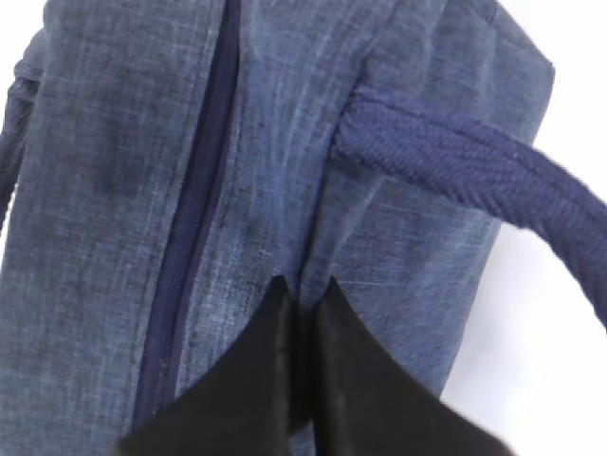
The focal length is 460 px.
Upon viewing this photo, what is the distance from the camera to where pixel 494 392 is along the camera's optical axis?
270mm

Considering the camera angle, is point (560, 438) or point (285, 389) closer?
point (285, 389)

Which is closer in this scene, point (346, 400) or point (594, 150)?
point (346, 400)

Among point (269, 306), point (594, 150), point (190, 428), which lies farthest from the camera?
point (594, 150)

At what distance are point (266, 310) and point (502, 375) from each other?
0.729ft

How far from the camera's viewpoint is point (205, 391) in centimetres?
7.0

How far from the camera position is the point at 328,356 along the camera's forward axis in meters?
0.081

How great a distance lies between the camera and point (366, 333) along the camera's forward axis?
0.089m

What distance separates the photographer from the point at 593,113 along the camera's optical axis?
25.4 cm

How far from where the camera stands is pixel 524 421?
26.5 cm

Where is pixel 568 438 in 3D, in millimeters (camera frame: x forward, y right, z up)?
(258, 145, -125)

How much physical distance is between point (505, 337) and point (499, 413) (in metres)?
0.044

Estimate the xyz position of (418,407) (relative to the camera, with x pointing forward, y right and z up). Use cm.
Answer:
(6.6, 1.6, -2.8)

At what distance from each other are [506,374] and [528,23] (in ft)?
0.653

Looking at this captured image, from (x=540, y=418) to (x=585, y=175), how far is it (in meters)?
0.137

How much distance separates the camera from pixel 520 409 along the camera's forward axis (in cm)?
26.6

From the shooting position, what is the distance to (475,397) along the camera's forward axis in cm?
27.4

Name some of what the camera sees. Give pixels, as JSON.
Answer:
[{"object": "closed zipper", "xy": [195, 218]}]
